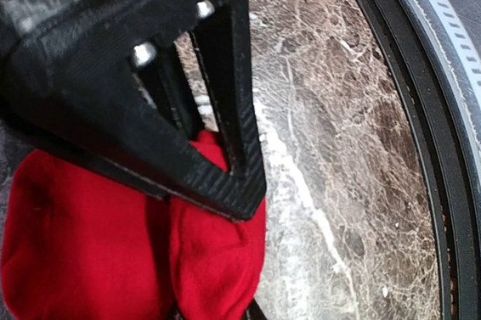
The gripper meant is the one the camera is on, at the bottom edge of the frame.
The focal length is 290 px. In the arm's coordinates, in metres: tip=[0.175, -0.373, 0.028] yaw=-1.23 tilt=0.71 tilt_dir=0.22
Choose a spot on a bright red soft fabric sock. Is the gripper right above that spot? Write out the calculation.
Bright red soft fabric sock: at (100, 256)
Where the gripper would land: (214, 305)
Error right in the image ≈ -0.041 m
Error up in the image ≈ 0.016 m
Image right, in the arm's axes = (cos(yaw), sin(yaw)) = (cos(-1.23), sin(-1.23)) = (0.334, -0.942)
Image up, in the arm's axes = (-sin(yaw), cos(yaw)) = (0.942, 0.334)
Move = error right * image right + error up * image up = -0.041 * (0.334, -0.942) + 0.016 * (0.942, 0.334) = (0.001, 0.044) m
Target = tip + move = (0.175, -0.373) + (0.001, 0.044) = (0.176, -0.329) m
Length of the move = sqrt(0.001^2 + 0.044^2) = 0.044 m
Lined up (within 0.02 m)? 0.044 >= 0.02, so no
